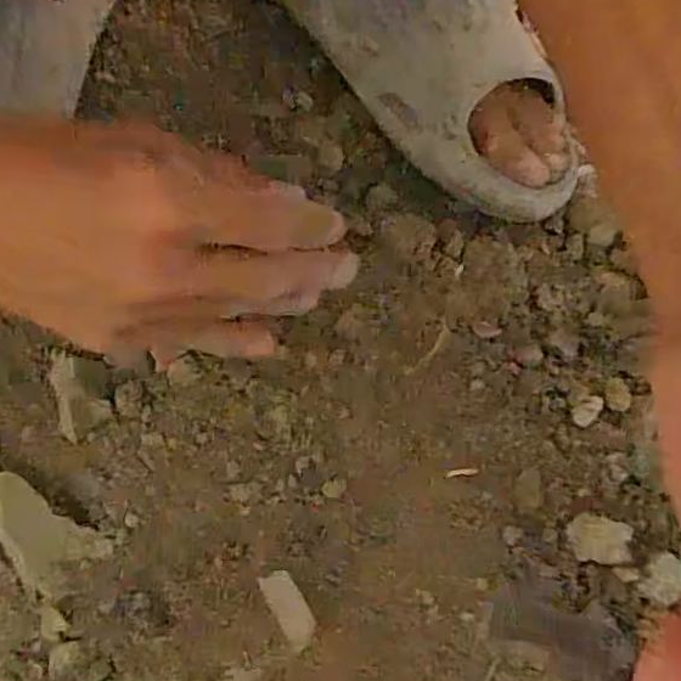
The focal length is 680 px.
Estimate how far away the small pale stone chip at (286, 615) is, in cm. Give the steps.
Endpoints: (270, 573), (308, 645)
True size ~ 3.6 cm
Size in the image = sqrt((308 - 270)**2 + (645 - 573)**2) = 81 px
Depth = focal length * true size / size in the image = 680 * 3.6 / 81 = 30.2 cm
